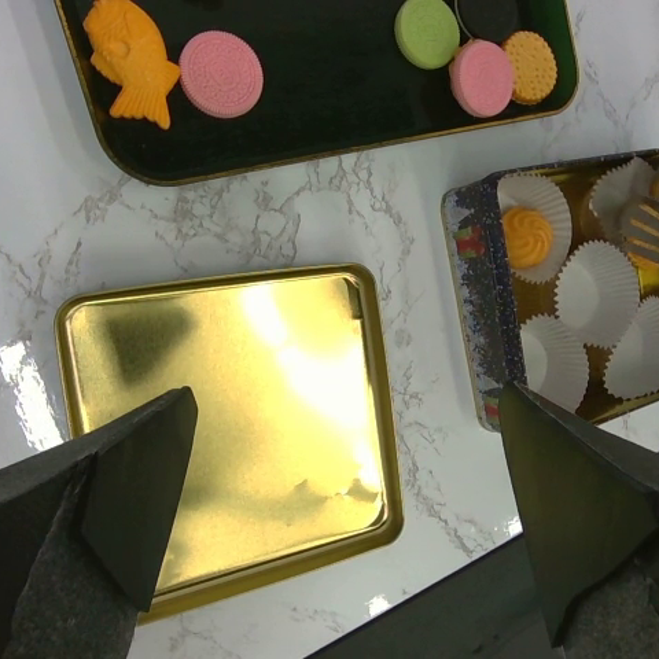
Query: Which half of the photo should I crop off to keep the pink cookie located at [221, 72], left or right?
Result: Right
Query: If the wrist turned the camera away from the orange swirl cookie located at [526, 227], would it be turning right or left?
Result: Left
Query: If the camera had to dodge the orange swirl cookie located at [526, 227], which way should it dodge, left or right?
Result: Left
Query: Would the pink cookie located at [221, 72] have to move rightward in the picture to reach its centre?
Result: Yes
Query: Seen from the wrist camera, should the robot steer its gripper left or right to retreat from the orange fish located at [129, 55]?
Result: Right
